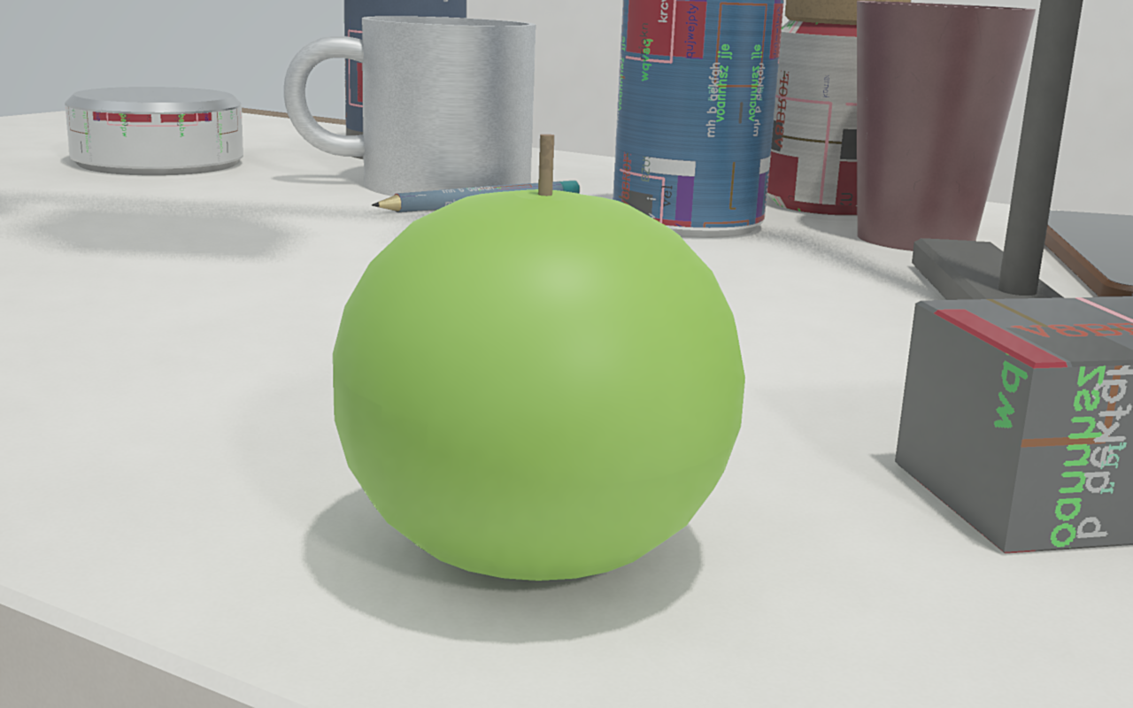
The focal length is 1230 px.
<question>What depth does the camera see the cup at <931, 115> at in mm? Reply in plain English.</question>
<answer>Its depth is about 479 mm.</answer>
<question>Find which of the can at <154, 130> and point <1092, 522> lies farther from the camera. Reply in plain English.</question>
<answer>That would be the can at <154, 130>.</answer>
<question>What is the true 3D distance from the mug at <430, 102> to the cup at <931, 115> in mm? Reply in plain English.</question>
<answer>I get 217 mm.</answer>
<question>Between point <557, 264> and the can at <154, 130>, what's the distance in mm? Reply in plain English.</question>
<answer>About 455 mm, straight-line.</answer>
